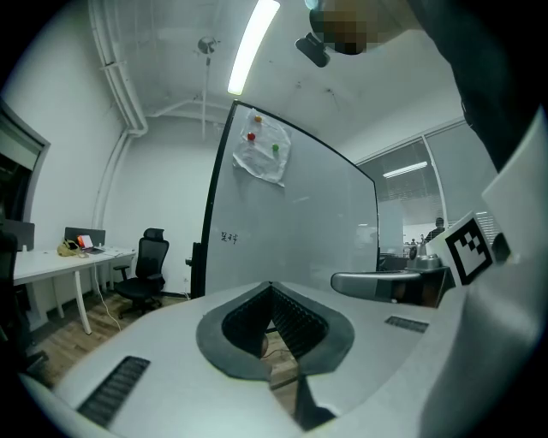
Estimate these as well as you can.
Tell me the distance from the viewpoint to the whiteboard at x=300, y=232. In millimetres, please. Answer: 491 millimetres.
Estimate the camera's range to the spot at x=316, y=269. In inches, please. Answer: 20 inches.
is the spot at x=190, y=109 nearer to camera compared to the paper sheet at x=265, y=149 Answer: No.
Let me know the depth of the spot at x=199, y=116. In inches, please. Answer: 76 inches.
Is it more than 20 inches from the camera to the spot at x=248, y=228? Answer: No.
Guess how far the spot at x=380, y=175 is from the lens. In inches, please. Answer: 57 inches.
